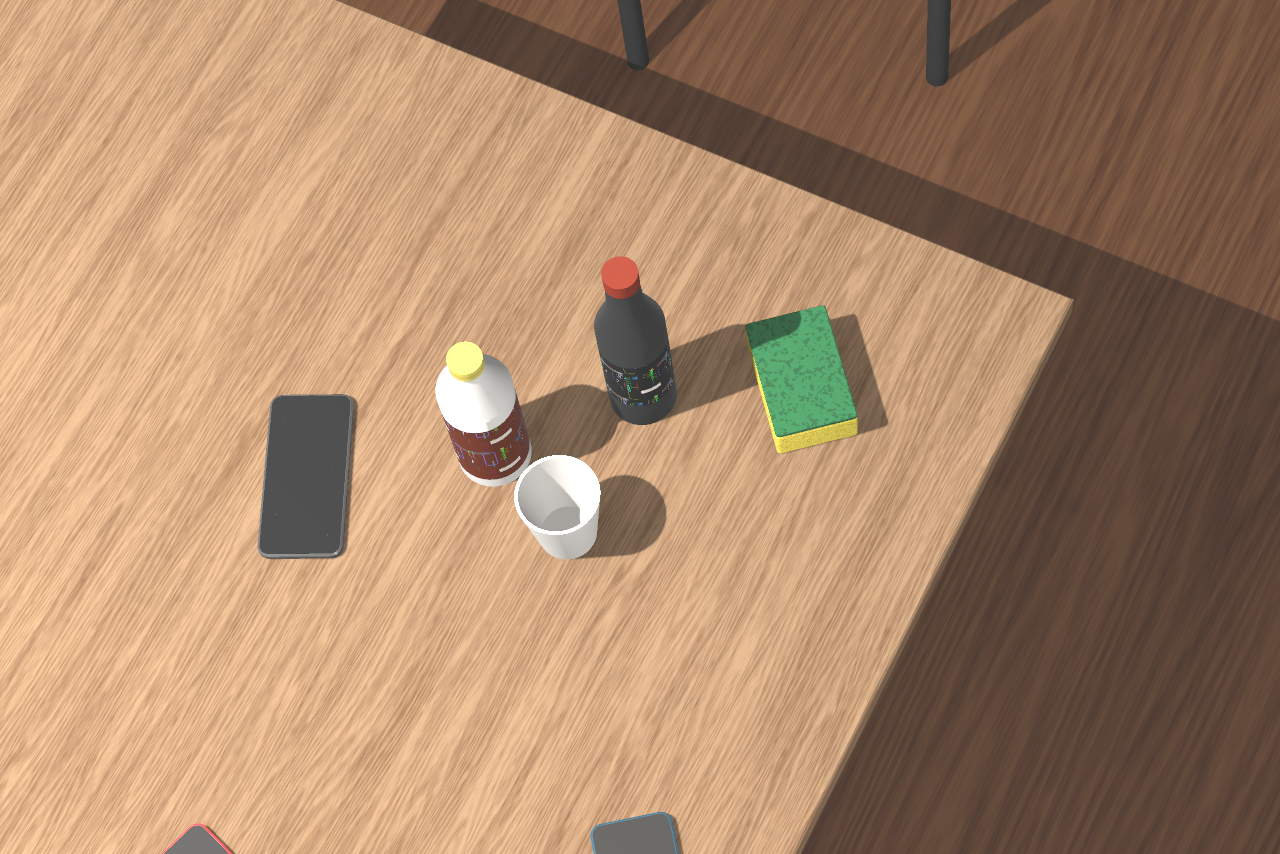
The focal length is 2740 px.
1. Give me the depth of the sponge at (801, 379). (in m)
Roughly 2.36 m
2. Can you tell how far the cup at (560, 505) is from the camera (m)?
Roughly 2.36 m
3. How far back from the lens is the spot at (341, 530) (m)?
Roughly 2.37 m
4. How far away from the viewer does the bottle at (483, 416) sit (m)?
Roughly 2.26 m
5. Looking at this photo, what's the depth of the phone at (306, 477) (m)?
Roughly 2.40 m
